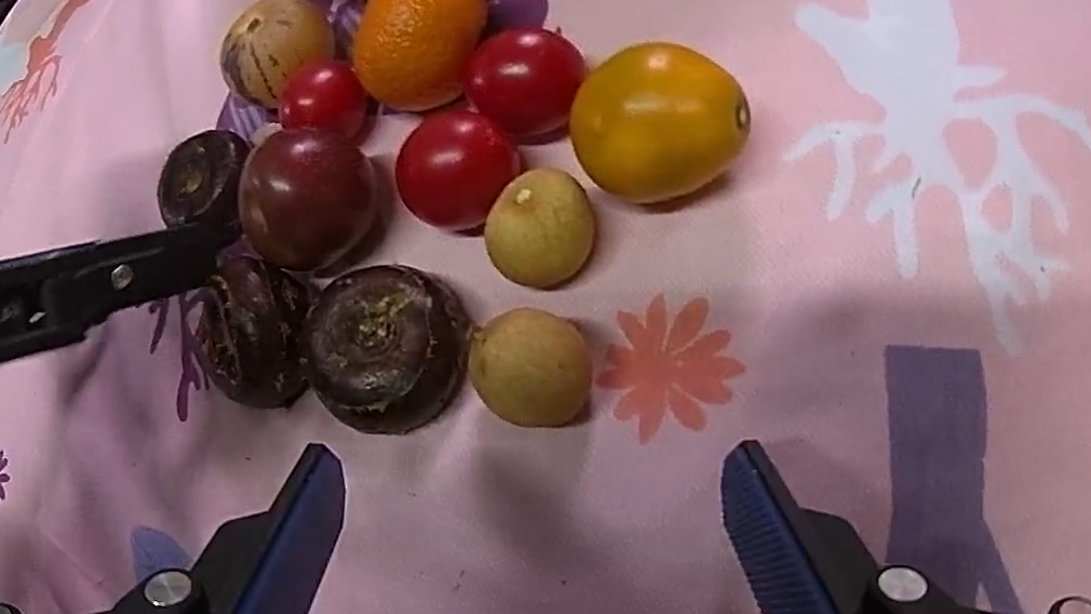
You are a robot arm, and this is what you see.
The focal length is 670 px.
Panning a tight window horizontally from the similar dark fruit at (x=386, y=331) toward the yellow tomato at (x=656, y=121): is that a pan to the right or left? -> right
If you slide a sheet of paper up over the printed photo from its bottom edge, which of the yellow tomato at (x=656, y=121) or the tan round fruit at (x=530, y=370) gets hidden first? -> the tan round fruit
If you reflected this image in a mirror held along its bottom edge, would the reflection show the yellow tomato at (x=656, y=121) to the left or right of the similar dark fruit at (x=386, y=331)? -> right
